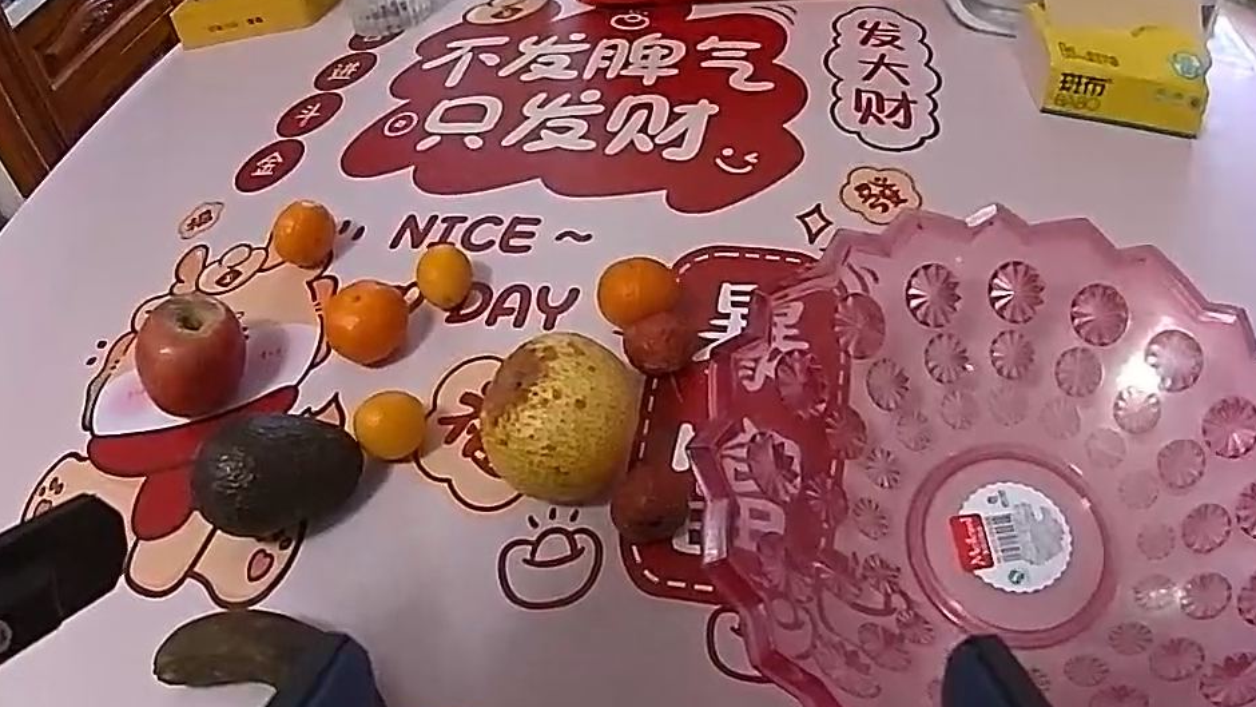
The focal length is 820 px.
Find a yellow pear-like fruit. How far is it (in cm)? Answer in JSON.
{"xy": [561, 400], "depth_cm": 31.9}
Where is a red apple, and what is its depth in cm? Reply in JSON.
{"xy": [190, 340], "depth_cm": 36.8}
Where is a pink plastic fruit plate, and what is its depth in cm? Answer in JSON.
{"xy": [992, 424], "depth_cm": 35.2}
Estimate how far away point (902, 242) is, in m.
0.346
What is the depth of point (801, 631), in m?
0.253
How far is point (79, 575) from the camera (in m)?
0.108
